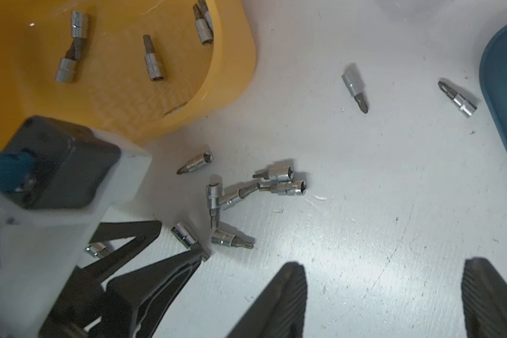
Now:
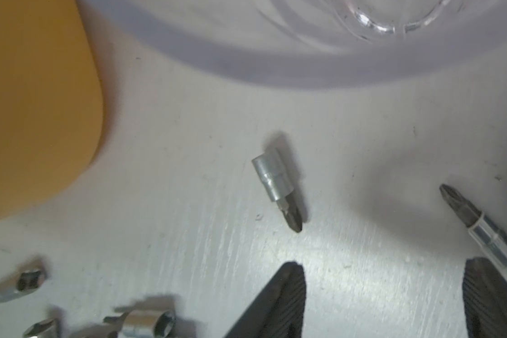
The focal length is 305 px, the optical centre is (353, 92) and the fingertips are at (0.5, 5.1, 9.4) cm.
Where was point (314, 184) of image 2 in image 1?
[371, 89]
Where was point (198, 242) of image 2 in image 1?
[307, 128]
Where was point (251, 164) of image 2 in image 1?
[340, 78]
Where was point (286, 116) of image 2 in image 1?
[357, 54]
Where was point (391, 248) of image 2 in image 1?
[414, 117]
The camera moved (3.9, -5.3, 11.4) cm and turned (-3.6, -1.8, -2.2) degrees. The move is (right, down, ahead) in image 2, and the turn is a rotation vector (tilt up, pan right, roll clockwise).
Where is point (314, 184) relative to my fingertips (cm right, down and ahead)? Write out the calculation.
In image 1: (371, 89)
Lens distortion: small
Corrected for the turn = (371, 89) rotated by (3.6, 1.8, 2.2) degrees = (381, 71)
Shift in y = 71 − 184 = -113 px
Pixels from centre = 71 − 92 = -21 px
Depth = (focal length × move down − pixels from centre × move ahead) / shift = (305 × (-5.3) − (-21) × 11.4) / (-113) = (-1616.5 − (-239.4)) / (-113) = -1377.1 / (-113) = 12.2 cm
Right of the camera ≈ -1.6 cm
Down from the camera ≈ 3.4 cm
Offset = (right, down, depth) − fingertips = (-1.6, 3.4, 12.2) − (0.5, 5.1, 9.4) = (-2.1, -1.7, 2.8) cm
Between the fingers? no
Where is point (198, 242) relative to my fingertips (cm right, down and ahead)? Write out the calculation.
In image 1: (307, 128)
Lens distortion: small
Corrected for the turn = (307, 128) rotated by (3.6, 1.8, 2.2) degrees = (316, 107)
Shift in y = 107 − 242 = -135 px
Pixels from centre = 107 − 92 = 15 px
Depth = (focal length × move down − pixels from centre × move ahead) / shift = (305 × (-5.3) − 15 × 11.4) / (-135) = (-1616.5 − 171) / (-135) = -1787.5 / (-135) = 13.2 cm
Right of the camera ≈ -6.7 cm
Down from the camera ≈ 6.1 cm
Offset = (right, down, depth) − fingertips = (-6.7, 6.1, 13.2) − (0.5, 5.1, 9.4) = (-7.2, 1.0, 3.8) cm
Between the fingers? no
